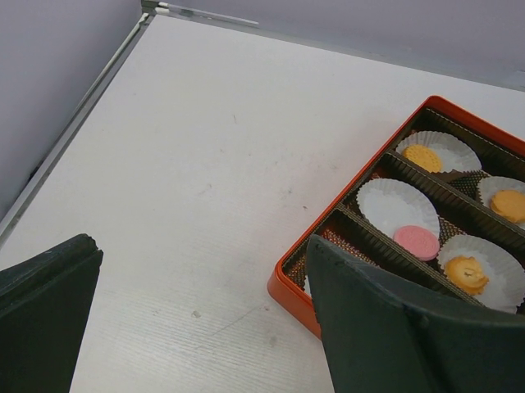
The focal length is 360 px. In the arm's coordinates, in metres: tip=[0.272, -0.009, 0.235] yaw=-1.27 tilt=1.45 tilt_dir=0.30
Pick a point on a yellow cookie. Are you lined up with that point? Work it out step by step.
Yellow cookie: pixel (419, 155)
Spot straight below the gripper: (199, 343)
Error right in the image ≈ 0.268 m
Error up in the image ≈ 0.220 m
Image right, in the arm's axes = (cos(yaw), sin(yaw)) = (cos(-1.27), sin(-1.27)) = (0.296, -0.955)
Image up, in the arm's axes = (-sin(yaw), cos(yaw)) = (0.955, 0.296)
Move = error right × image right + error up × image up = 0.268 × (0.296, -0.955) + 0.220 × (0.955, 0.296) = (0.289, -0.191) m
Target = tip + move = (0.272, -0.009) + (0.289, -0.191) = (0.561, -0.200) m
Distance to move = √(0.289² + (-0.191)²) = 0.346 m
Lined up (within 0.02 m)? 0.346 ≥ 0.02, so no
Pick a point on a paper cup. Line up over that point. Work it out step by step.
Paper cup: pixel (501, 296)
Spot straight below the gripper: (199, 343)
Error right in the image ≈ 0.304 m
Error up in the image ≈ 0.046 m
Image right, in the arm's axes = (cos(yaw), sin(yaw)) = (cos(-1.27), sin(-1.27)) = (0.296, -0.955)
Image up, in the arm's axes = (-sin(yaw), cos(yaw)) = (0.955, 0.296)
Move = error right × image right + error up × image up = 0.304 × (0.296, -0.955) + 0.046 × (0.955, 0.296) = (0.134, -0.277) m
Target = tip + move = (0.272, -0.009) + (0.134, -0.277) = (0.406, -0.286) m
Distance to move = √(0.134² + (-0.277)²) = 0.308 m
Lined up before moving (within 0.02 m)? 0.308 ≥ 0.02, so no
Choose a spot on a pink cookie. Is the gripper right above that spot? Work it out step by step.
Pink cookie: pixel (414, 237)
Spot straight below the gripper: (199, 343)
Error right in the image ≈ 0.230 m
Error up in the image ≈ 0.108 m
Image right, in the arm's axes = (cos(yaw), sin(yaw)) = (cos(-1.27), sin(-1.27)) = (0.296, -0.955)
Image up, in the arm's axes = (-sin(yaw), cos(yaw)) = (0.955, 0.296)
Move = error right × image right + error up × image up = 0.230 × (0.296, -0.955) + 0.108 × (0.955, 0.296) = (0.171, -0.188) m
Target = tip + move = (0.272, -0.009) + (0.171, -0.188) = (0.443, -0.197) m
Distance to move = √(0.171² + (-0.188)²) = 0.254 m
Lined up (within 0.02 m)? 0.254 ≥ 0.02, so no
